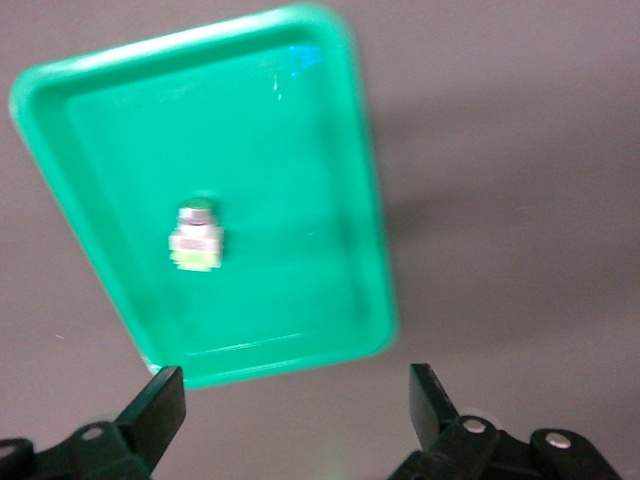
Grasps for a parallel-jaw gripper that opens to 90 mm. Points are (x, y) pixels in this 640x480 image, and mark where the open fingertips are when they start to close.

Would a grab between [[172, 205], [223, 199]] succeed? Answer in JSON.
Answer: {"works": true}

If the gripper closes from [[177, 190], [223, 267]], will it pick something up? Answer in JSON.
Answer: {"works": true}

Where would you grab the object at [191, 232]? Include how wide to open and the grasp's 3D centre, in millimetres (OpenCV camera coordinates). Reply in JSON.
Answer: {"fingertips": [[167, 230], [232, 231]], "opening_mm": 61, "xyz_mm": [-116, -13, 366]}

